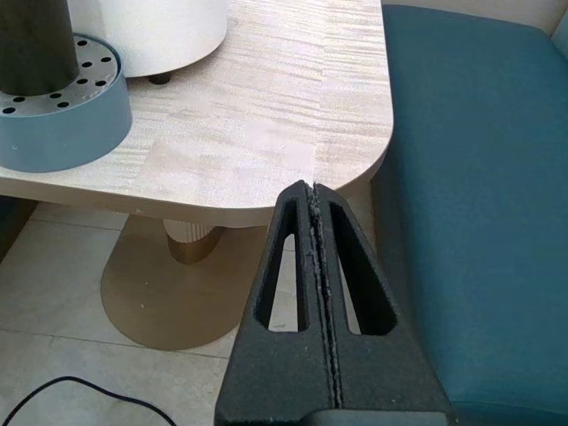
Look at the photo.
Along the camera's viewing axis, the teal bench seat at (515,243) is 0.712 m out.
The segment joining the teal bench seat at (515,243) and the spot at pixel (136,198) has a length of 0.622 m.
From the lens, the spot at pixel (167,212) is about 0.317 m away.
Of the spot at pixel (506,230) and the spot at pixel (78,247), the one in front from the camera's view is the spot at pixel (506,230).
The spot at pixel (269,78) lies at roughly 0.429 m from the camera.
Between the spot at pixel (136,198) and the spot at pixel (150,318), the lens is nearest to the spot at pixel (136,198).
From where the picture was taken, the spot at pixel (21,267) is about 1.030 m away.
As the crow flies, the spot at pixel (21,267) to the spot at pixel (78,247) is 0.135 m.
